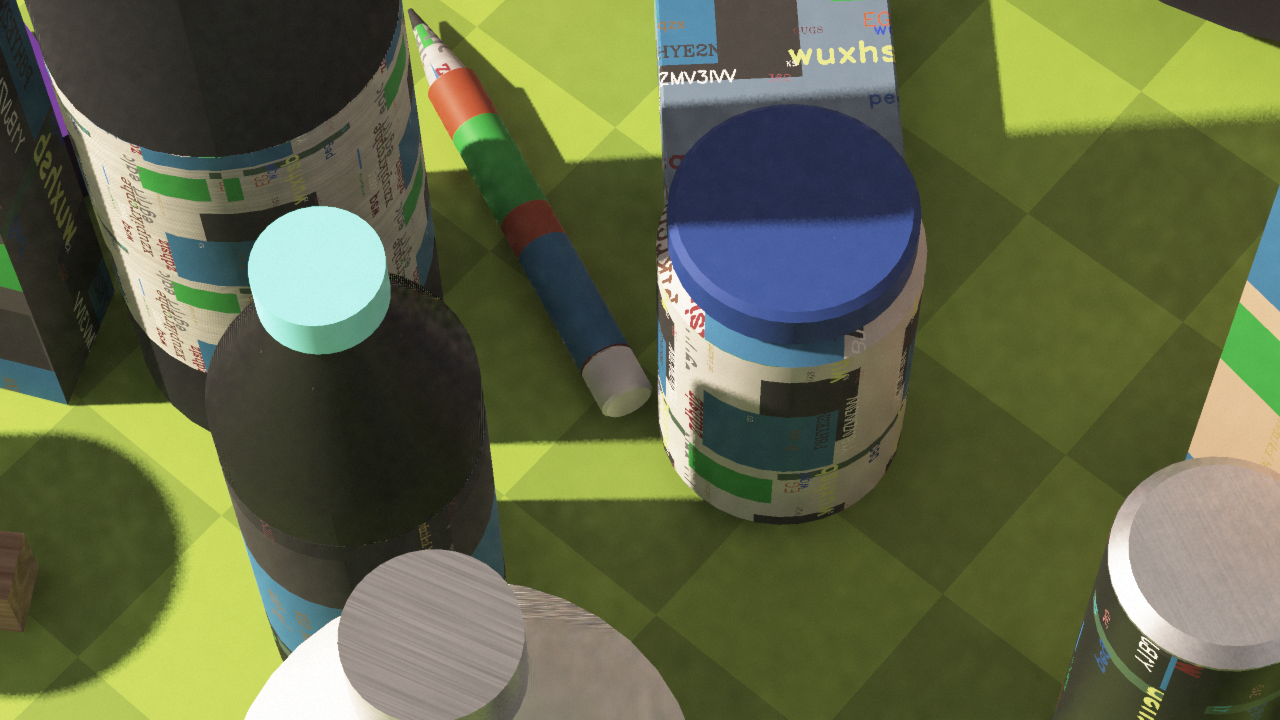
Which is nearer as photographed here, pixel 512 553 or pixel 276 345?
pixel 276 345

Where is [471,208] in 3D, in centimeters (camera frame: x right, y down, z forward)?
(-4.9, -4.4, 87.7)

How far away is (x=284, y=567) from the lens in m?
0.725

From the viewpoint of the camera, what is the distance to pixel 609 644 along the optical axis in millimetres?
548

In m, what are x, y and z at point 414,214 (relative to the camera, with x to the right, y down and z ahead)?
(-0.059, -0.038, 0.787)

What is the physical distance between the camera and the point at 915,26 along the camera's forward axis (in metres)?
0.905

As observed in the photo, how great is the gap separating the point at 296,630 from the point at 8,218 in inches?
5.07

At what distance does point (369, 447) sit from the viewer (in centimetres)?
67.7

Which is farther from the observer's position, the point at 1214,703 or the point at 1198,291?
the point at 1198,291

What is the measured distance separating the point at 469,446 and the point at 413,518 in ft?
0.070

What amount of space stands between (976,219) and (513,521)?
16.5 centimetres

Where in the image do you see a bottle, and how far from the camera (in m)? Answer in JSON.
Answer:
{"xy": [346, 421], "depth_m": 0.672}

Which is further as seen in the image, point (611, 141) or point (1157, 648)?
point (611, 141)

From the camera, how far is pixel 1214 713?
69.1 centimetres

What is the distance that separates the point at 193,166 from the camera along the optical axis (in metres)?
0.708

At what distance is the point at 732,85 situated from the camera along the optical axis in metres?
0.864

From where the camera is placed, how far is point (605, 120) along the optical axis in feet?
2.922

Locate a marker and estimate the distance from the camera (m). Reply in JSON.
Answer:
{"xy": [532, 229], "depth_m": 0.855}

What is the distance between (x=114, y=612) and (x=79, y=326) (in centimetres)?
8.3
